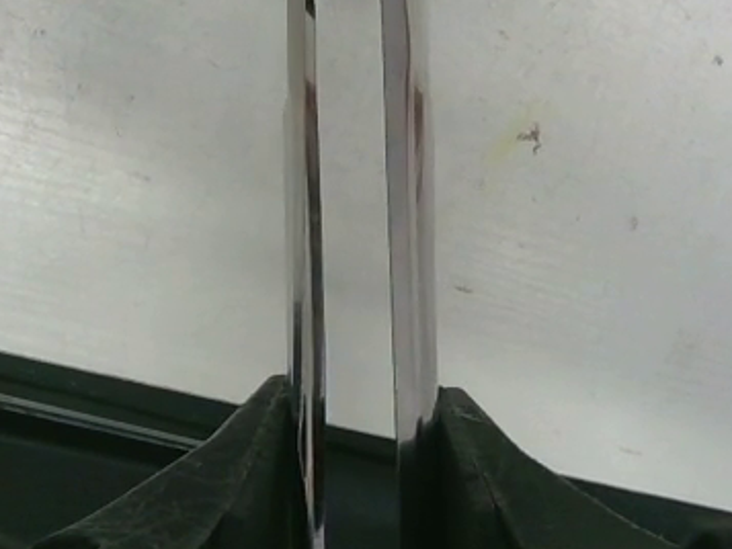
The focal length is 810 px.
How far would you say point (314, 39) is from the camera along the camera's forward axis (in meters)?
0.212

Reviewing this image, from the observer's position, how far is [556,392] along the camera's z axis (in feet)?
0.892

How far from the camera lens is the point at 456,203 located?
23.8 centimetres

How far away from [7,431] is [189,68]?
12.0 centimetres

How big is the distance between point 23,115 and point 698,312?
216mm

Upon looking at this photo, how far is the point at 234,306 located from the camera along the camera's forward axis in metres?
0.236

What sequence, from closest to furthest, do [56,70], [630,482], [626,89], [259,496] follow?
1. [259,496]
2. [56,70]
3. [626,89]
4. [630,482]

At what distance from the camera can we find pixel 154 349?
0.776ft

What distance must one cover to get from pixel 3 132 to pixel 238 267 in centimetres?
7.0

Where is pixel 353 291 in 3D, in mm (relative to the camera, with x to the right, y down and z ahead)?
(-4, 5, 242)

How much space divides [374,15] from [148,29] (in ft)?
0.188

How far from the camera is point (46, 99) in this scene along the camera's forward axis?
0.204 meters

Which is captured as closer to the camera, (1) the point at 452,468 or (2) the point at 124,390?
(1) the point at 452,468

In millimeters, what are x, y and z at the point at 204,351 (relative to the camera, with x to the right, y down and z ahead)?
(-48, 23, 240)

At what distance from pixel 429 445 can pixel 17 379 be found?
15.7 cm

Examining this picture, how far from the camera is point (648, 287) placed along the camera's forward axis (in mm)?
263

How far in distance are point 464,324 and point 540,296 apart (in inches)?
1.02

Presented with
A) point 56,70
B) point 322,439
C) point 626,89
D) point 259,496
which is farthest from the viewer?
point 322,439

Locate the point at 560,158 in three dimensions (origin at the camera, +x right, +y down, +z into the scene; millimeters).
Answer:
(58, -34, 239)

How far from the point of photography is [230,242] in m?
0.228

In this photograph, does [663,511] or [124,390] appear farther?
[663,511]

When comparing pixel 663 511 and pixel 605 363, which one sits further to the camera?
pixel 663 511

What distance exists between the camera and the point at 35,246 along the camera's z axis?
218 millimetres
